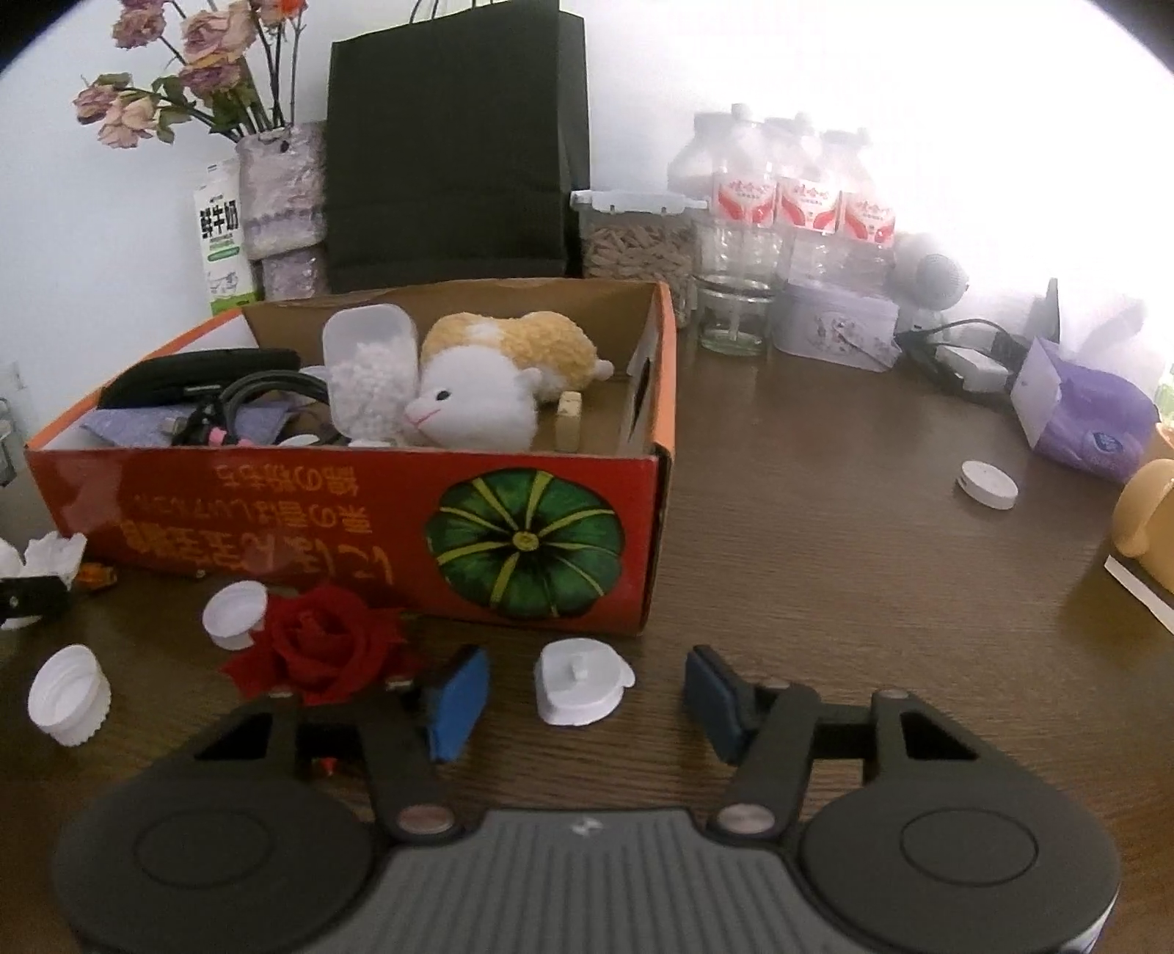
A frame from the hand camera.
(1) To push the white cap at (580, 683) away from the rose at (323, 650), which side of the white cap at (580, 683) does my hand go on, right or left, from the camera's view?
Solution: Left.
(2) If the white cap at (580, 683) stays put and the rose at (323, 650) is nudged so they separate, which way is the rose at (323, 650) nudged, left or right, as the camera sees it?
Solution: Left.
